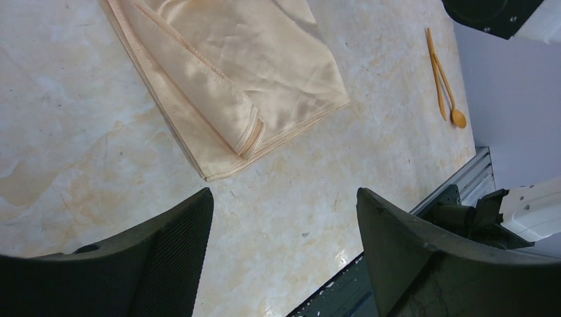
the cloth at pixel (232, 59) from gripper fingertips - 215 millimeters
